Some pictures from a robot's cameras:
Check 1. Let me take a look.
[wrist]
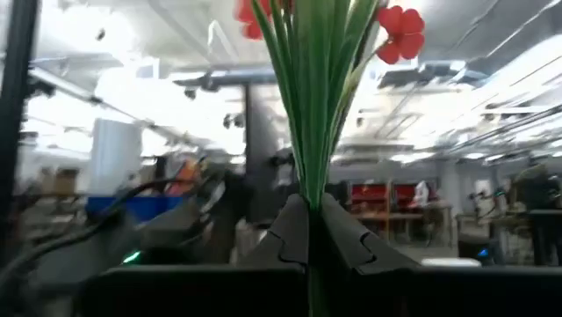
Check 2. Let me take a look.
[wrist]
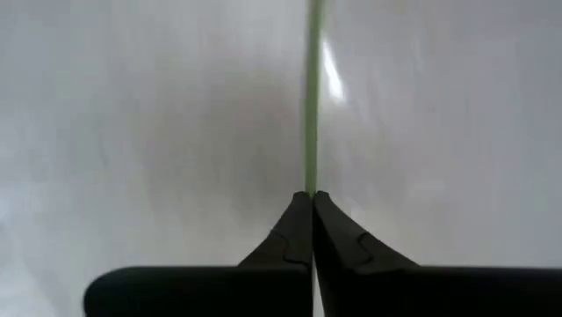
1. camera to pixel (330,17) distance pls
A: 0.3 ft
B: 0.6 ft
A
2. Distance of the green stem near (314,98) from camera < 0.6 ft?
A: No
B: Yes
B
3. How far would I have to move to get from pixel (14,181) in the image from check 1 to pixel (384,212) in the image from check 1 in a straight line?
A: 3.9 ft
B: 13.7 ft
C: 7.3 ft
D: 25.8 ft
B
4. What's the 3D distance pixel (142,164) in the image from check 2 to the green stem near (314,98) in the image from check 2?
0.2 ft.
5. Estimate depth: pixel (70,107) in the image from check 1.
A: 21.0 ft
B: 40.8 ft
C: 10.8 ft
C
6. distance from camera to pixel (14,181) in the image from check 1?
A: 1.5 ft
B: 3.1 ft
A
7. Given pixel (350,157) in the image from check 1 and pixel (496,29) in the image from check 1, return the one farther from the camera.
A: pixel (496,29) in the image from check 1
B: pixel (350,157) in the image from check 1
B
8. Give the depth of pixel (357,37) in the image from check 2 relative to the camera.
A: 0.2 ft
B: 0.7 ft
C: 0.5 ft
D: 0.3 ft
D
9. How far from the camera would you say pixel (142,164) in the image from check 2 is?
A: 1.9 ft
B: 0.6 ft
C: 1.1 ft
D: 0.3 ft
D
